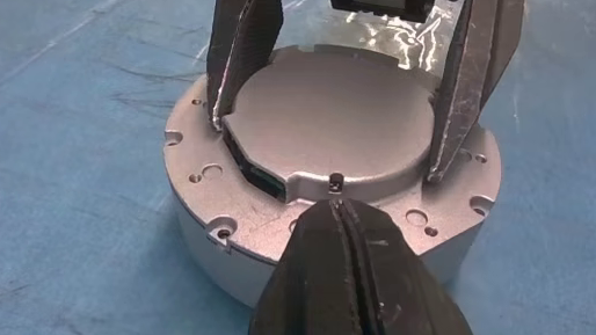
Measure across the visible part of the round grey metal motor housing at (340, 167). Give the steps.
Physical span ≈ 8.9 cm
Edge pixels: (173, 188), (497, 148)
Apparent span = √((497 − 173)² + (188 − 148)²) = 326 px
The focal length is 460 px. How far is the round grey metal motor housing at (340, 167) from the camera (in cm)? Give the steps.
Depth = focal length × physical span ÷ apparent span = 460 × 8.9 ÷ 326 = 12.6 cm
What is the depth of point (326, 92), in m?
0.130
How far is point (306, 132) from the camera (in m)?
0.120
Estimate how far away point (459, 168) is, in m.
0.121
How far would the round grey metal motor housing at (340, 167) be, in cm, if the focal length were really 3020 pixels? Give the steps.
Depth = focal length × physical span ÷ apparent span = 3020 × 8.9 ÷ 326 = 82.4 cm
